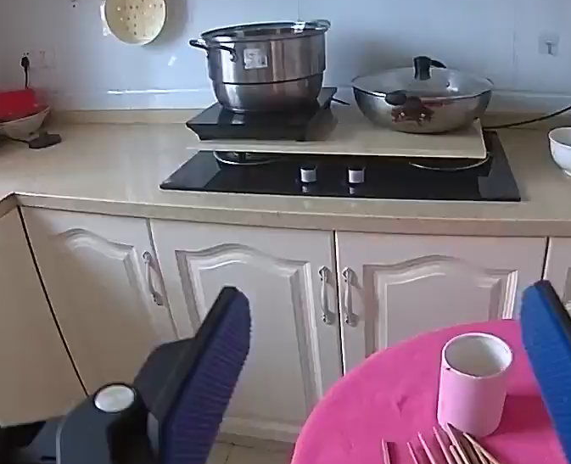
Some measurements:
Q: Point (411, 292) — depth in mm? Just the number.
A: 1012
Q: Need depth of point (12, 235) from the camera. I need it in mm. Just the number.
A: 1184
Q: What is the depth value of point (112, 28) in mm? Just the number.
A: 1475
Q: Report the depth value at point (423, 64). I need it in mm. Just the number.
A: 1078
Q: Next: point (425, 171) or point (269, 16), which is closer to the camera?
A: point (425, 171)
